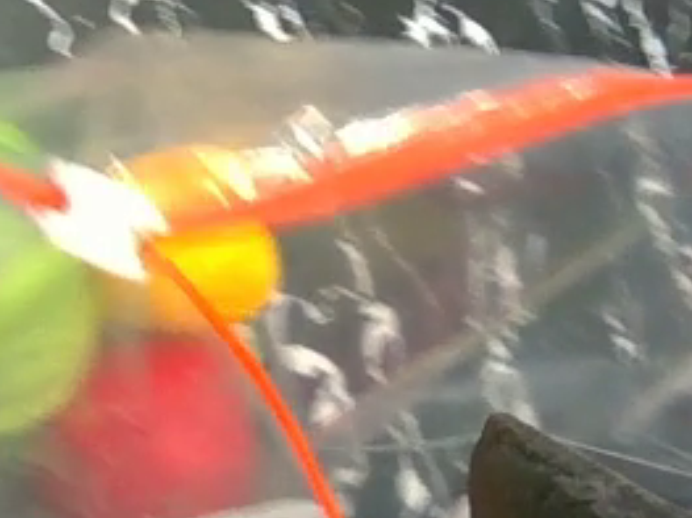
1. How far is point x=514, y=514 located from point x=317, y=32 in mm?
380
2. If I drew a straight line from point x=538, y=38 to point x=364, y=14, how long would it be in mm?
117
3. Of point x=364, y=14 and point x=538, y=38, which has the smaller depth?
point x=364, y=14
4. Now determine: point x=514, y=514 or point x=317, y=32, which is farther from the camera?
point x=317, y=32
